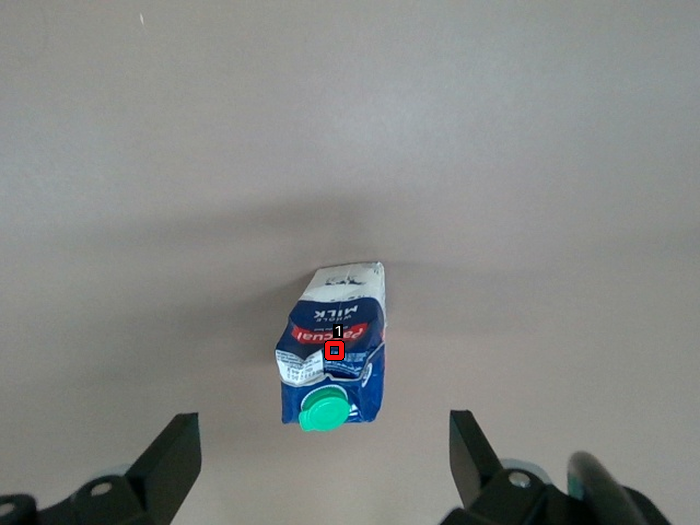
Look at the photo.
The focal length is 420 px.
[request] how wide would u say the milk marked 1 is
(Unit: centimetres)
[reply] 7.7 cm
